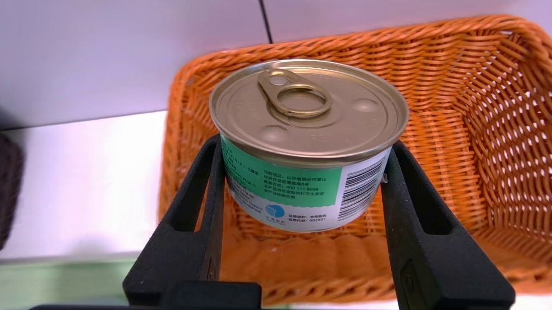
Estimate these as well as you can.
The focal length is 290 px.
Distance of point (62, 53) from the lens? Use cm. Format: JSON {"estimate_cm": 25.1}
Point (309, 89) or the orange basket at pixel (343, 41): which one is farther away from the camera? Format: JSON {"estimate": "orange basket at pixel (343, 41)"}
Please compare point (98, 141) and point (366, 217) and say which is nearer to the camera. Format: JSON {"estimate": "point (366, 217)"}
Distance from the orange basket at pixel (343, 41) to point (395, 83)? Use cm. Format: JSON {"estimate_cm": 6.8}
Taking 41 cm as the threshold, is point (505, 23) beyond it from the camera? Format: JSON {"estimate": false}
